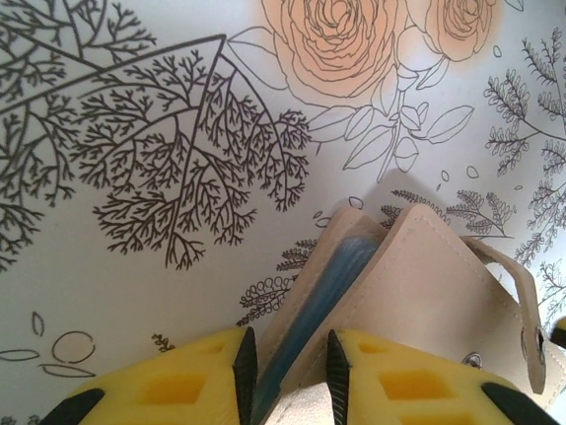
Query: 180 millimeters: is the spot at pixel column 158, row 281 farther than that from the camera?
Result: no
Query: Is the spot at pixel column 266, row 148 in excess of 170 millimeters from the lens?
Result: no
Query: By what amount is the spot at pixel column 303, row 342 deeper than the spot at pixel column 70, row 84 (millimeters)?
Result: approximately 35 millimeters
